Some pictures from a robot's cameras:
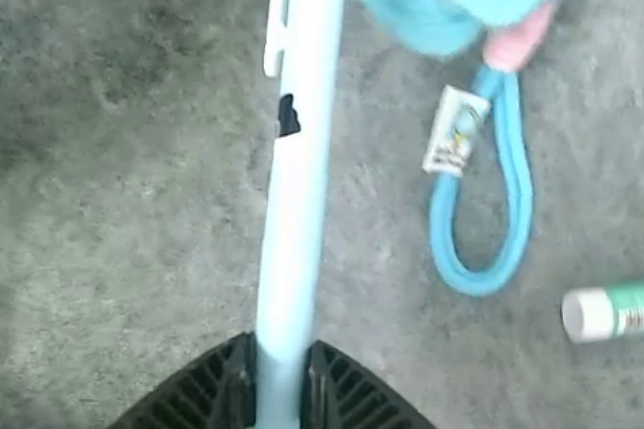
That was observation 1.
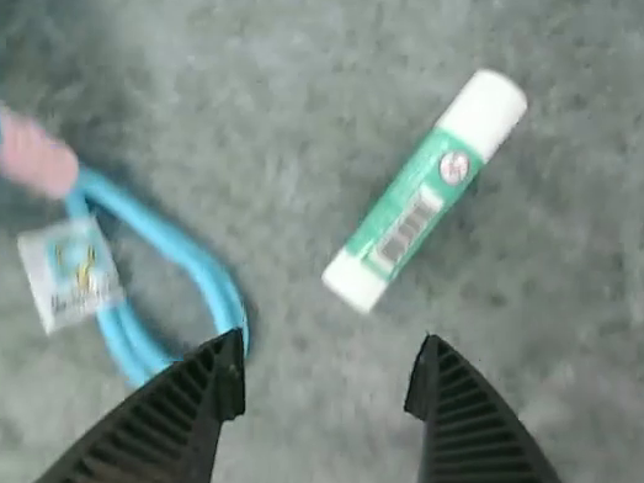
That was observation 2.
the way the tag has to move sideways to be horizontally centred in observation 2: right.
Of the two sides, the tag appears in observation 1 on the right.
